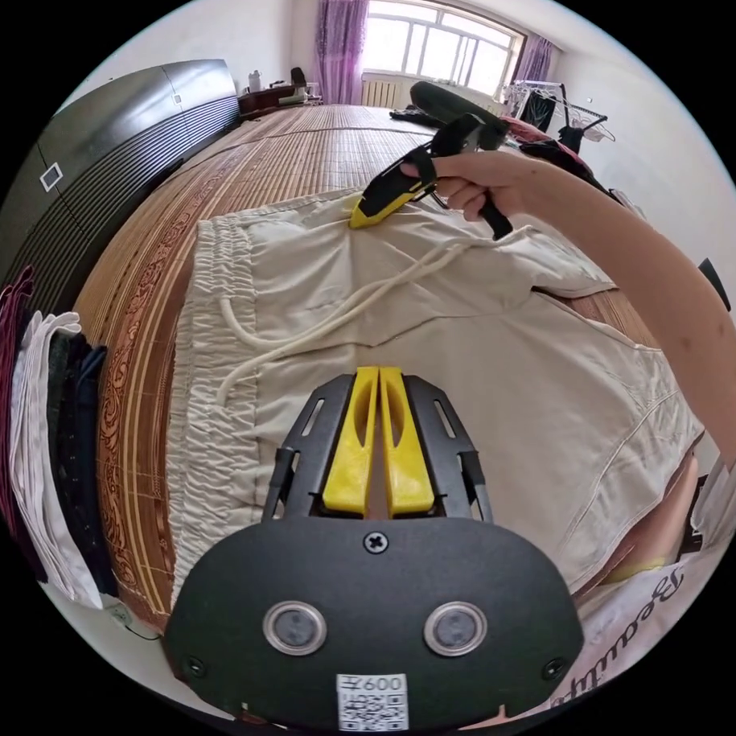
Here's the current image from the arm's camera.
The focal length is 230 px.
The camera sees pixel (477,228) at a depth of 0.35 meters.
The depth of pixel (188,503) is 0.16 meters.
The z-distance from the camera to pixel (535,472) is 0.19 meters.
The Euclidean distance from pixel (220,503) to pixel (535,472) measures 0.32 meters.
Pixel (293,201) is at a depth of 0.36 meters.
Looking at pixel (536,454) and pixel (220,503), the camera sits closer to pixel (220,503).
